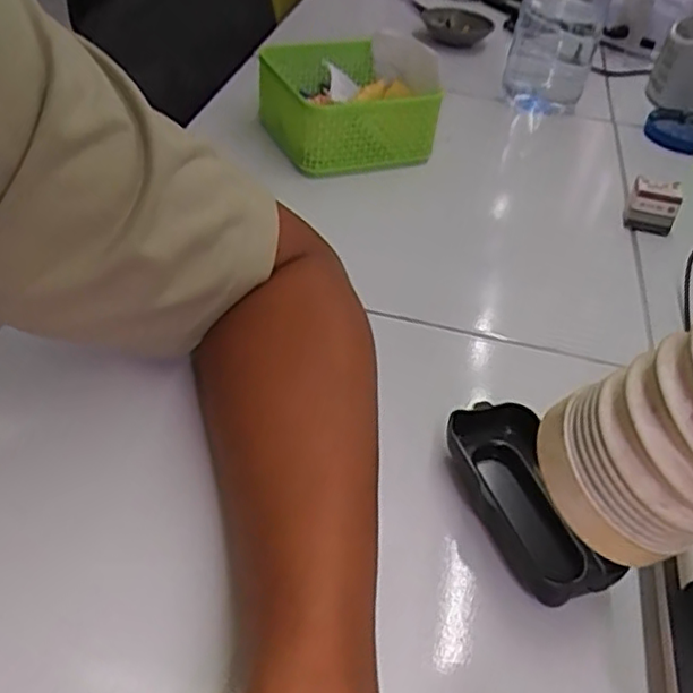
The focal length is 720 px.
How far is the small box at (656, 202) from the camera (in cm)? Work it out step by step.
Endpoints: (659, 181), (649, 233)
True size ≈ 4.3 cm
Size in the image = √((659 − 649)² + (233 − 181)²) = 53 px
Depth = focal length × true size ÷ size in the image = 720 × 4.3 ÷ 53 = 58.4 cm
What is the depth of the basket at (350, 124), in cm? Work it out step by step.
Endpoints: (259, 101), (442, 101)
True size ≈ 16.2 cm
Size in the image = 442 − 259 = 183 px
Depth = focal length × true size ÷ size in the image = 720 × 16.2 ÷ 183 = 63.7 cm
